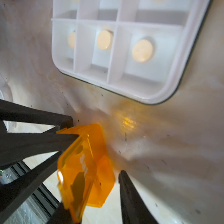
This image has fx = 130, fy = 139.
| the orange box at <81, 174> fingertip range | 26 millimeters. |
